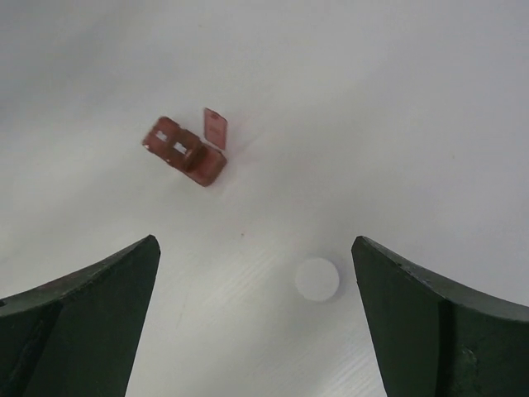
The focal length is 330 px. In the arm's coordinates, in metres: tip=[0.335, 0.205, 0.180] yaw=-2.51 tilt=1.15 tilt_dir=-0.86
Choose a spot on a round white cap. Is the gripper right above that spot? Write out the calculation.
Round white cap: at (316, 276)
Where the gripper would land: (287, 269)
Error right in the picture ≈ 0.027 m
Error up in the picture ≈ -0.006 m
Picture right, in the arm's axes = (cos(yaw), sin(yaw)) = (cos(-2.51), sin(-2.51)) = (-0.807, -0.590)
Picture up, in the arm's axes = (-sin(yaw), cos(yaw)) = (0.590, -0.807)
Move = error right * picture right + error up * picture up = 0.027 * (-0.807, -0.590) + (-0.006) * (0.590, -0.807) = (-0.025, -0.011) m
New position = tip + move = (0.335, 0.205) + (-0.025, -0.011) = (0.310, 0.194) m
Distance to move = sqrt((-0.025)^2 + (-0.011)^2) = 0.027 m
Lined up (within 0.02 m)? 0.027 >= 0.02, so no
